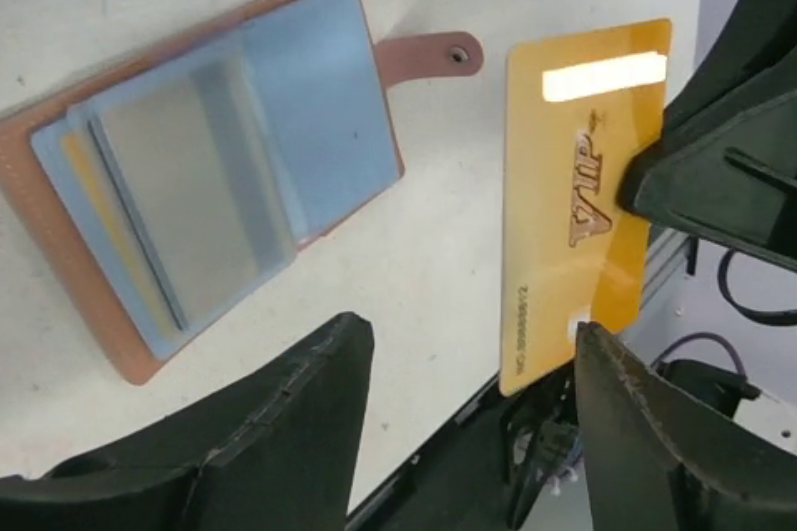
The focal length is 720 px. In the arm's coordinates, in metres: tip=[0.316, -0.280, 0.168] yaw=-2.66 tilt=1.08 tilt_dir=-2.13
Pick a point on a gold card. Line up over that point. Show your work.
Gold card: at (588, 75)
Spot straight below the gripper: (71, 197)
Offset right in the picture ~ 0.040 m
Offset up in the picture ~ 0.047 m
Picture right, in the arm's axes = (cos(yaw), sin(yaw)) = (cos(-2.66), sin(-2.66)) = (-0.886, -0.463)
Picture up, in the arm's axes = (-sin(yaw), cos(yaw)) = (0.463, -0.886)
Move = offset right * picture right + offset up * picture up = 0.040 * (-0.886, -0.463) + 0.047 * (0.463, -0.886) = (-0.014, -0.060) m
Target = tip + move = (0.316, -0.280) + (-0.014, -0.060) = (0.302, -0.340) m
Distance to move = sqrt((-0.014)**2 + (-0.060)**2) = 0.062 m
Lined up before the move (within 0.02 m)? 0.062 >= 0.02, so no
